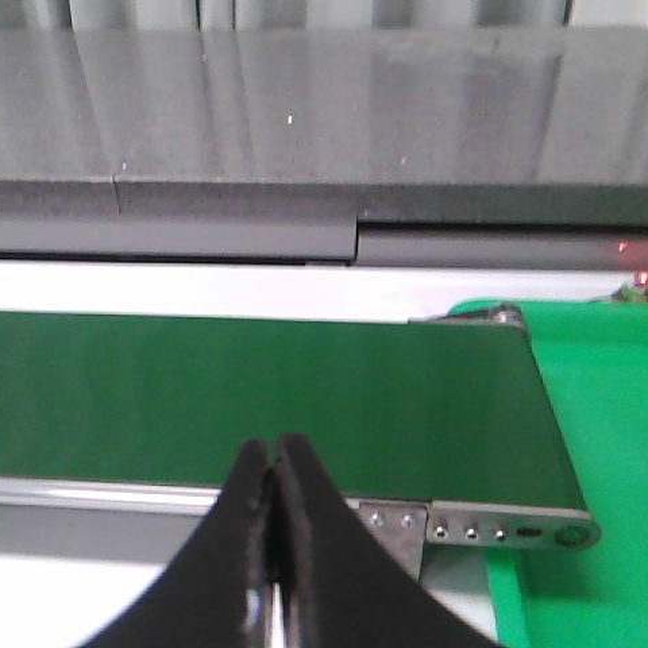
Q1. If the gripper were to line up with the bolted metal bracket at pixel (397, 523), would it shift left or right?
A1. right

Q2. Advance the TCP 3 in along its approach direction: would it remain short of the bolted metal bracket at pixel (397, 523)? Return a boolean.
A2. true

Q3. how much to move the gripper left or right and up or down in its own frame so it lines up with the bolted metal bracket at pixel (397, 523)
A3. 2.4 in to the right; 5.8 in down

